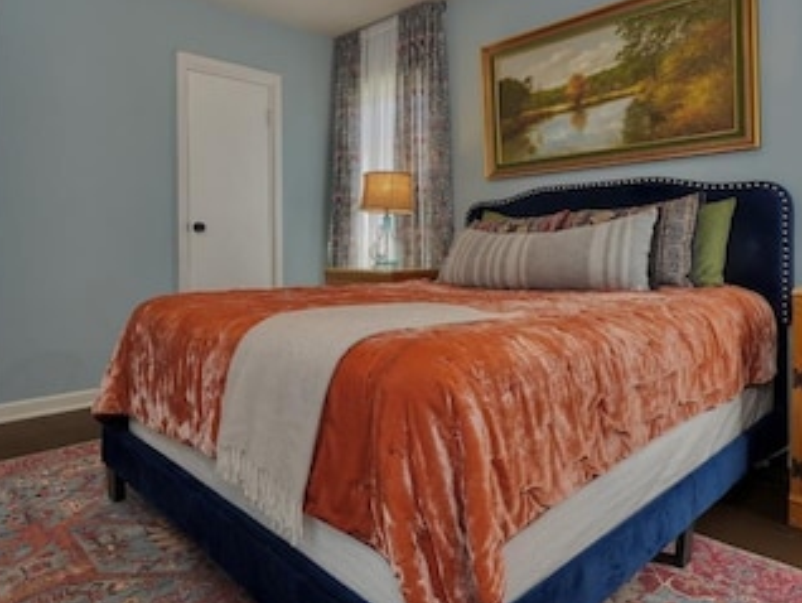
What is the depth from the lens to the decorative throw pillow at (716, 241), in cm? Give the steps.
Edges: (719, 199), (706, 286)
Physical span across the view ≈ 39.9 cm
Span in the image = √((719 - 706)² + (286 - 199)²) = 88 px
Focal length ≈ 580 px
Depth = focal length × physical span / span in the image = 580 × 39.9 / 88 = 263.0 cm
